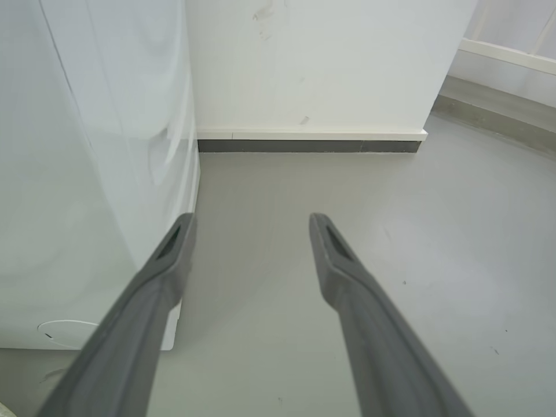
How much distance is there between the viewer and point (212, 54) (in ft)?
2.266

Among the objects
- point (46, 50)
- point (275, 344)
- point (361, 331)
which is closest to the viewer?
point (361, 331)

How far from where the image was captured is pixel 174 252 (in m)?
0.088

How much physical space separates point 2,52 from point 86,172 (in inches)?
3.18

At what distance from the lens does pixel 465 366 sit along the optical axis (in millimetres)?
492

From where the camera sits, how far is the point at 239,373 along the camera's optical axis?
1.449ft

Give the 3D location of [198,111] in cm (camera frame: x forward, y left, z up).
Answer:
(79.1, 22.5, 27.8)

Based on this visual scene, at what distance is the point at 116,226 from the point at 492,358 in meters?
0.621

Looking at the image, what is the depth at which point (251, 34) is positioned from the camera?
670mm

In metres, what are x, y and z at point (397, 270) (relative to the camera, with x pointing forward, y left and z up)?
(0.624, -0.247, -0.129)

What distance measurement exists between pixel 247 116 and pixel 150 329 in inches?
31.67

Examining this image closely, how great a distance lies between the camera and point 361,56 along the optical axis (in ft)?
2.388

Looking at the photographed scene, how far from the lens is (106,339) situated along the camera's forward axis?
0.060 meters

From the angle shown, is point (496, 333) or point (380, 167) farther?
point (380, 167)

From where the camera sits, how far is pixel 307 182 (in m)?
0.808

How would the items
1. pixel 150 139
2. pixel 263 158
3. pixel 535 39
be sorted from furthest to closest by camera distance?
pixel 535 39 → pixel 263 158 → pixel 150 139

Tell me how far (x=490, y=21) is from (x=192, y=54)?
46.38 inches

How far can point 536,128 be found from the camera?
3.490 feet

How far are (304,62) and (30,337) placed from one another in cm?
78.0

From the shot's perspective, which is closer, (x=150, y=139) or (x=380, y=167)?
(x=150, y=139)

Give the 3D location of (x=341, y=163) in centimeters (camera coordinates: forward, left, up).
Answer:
(88.5, -19.0, 13.7)

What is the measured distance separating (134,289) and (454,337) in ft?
1.999

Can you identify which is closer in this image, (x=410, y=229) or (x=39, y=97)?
(x=39, y=97)
